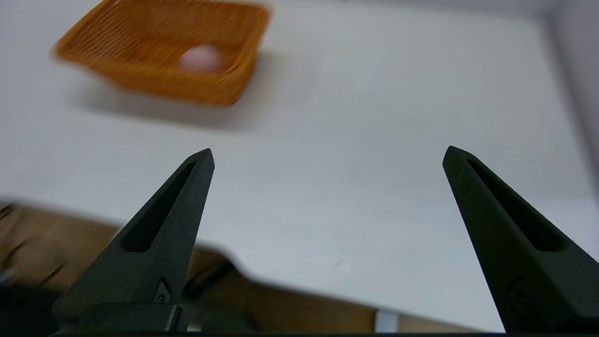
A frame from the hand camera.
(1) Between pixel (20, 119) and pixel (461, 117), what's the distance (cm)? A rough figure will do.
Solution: 68 centimetres
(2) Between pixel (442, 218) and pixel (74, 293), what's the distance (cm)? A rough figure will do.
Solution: 35 centimetres
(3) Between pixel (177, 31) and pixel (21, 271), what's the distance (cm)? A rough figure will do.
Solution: 42 centimetres
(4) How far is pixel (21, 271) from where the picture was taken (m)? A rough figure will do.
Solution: 0.33 metres
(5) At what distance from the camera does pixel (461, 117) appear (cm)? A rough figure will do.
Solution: 44 centimetres
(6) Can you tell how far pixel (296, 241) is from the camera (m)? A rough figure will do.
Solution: 0.34 metres
